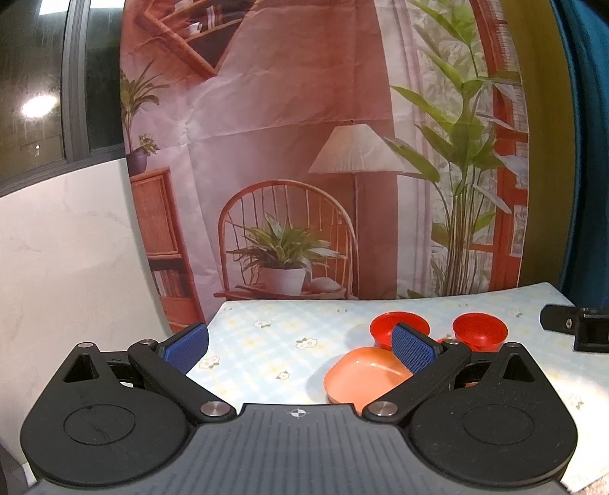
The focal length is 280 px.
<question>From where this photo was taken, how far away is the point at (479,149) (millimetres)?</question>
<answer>580</answer>
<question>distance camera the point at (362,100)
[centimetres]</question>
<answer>61.1</answer>
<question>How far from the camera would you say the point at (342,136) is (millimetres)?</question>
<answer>657</answer>
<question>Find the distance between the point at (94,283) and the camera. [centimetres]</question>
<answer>88.6</answer>
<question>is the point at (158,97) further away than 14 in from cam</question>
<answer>Yes</answer>
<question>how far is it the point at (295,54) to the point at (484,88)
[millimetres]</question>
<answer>498</answer>
